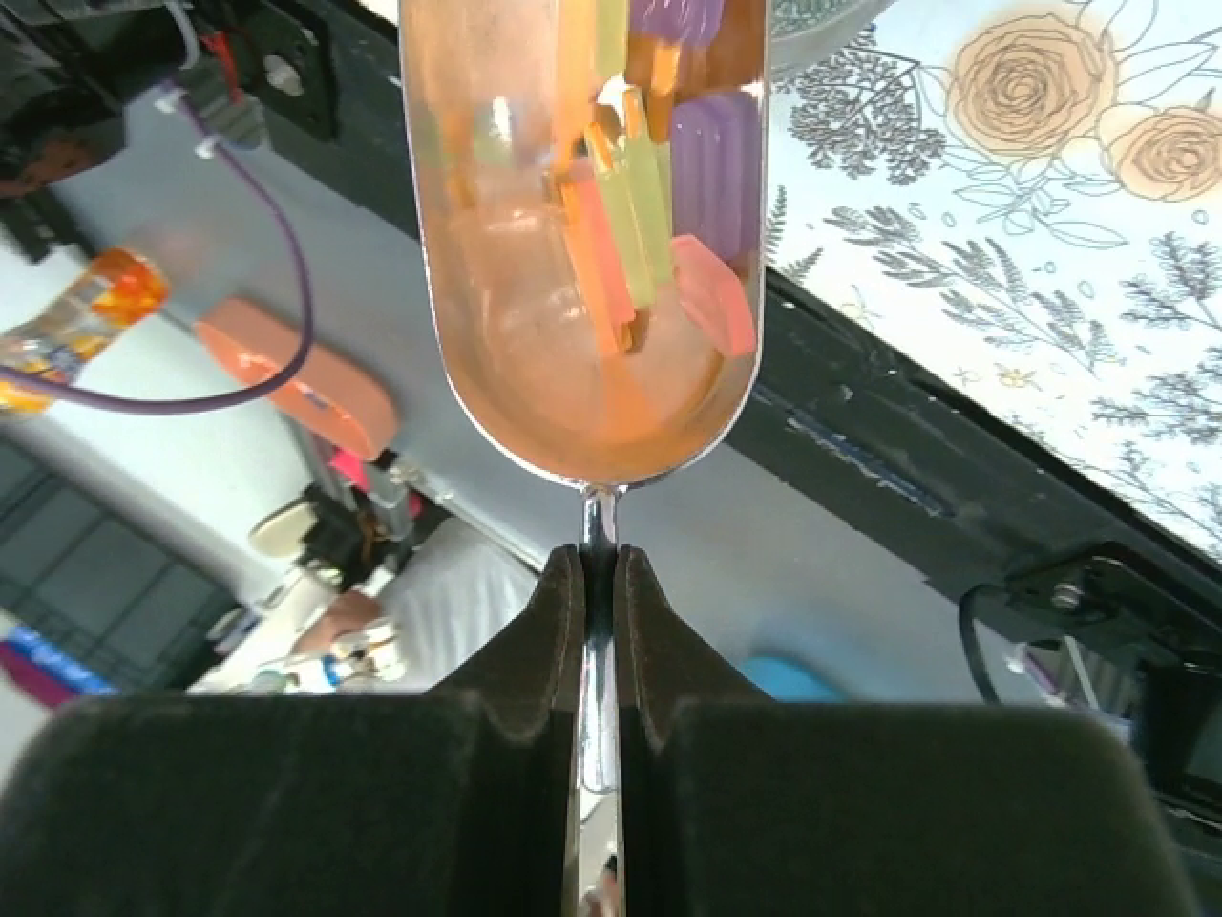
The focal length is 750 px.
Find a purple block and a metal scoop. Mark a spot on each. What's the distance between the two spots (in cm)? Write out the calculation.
Purple block: at (715, 128), depth ≈ 11.8 cm
Metal scoop: at (604, 392), depth ≈ 12.4 cm
Difference in the image plane ≈ 4.5 cm
Depth difference = 12.4 - 11.8 = 0.6 cm
Straight-line distance = √(difference in the image plane² + depth difference²) = √(4.5² + 0.6²) = 4.5 cm
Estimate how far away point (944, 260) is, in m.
0.255
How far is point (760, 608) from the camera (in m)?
0.586
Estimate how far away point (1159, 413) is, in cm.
25.6
